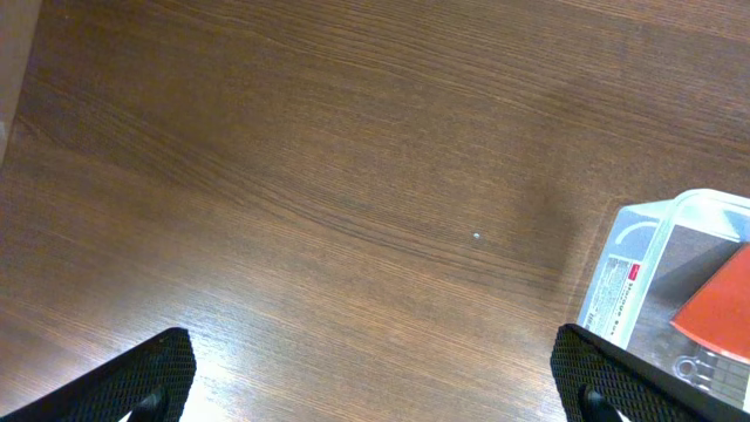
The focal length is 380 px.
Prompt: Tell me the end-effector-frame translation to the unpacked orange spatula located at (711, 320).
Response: Go 27.7 centimetres to the right, 14.5 centimetres down and 17.0 centimetres forward.

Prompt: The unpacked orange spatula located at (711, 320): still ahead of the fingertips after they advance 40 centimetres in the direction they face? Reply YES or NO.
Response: NO

